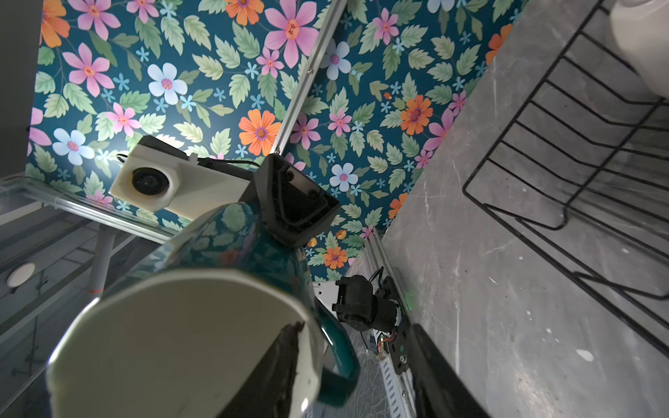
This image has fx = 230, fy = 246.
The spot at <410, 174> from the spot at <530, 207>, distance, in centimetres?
41.8cm
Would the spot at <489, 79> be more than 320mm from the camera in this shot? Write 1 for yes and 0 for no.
1
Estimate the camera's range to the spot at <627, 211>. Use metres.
0.257m
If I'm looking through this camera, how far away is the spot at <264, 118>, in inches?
25.5in
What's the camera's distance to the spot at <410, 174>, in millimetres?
757mm
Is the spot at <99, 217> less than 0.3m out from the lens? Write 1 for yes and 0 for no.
0
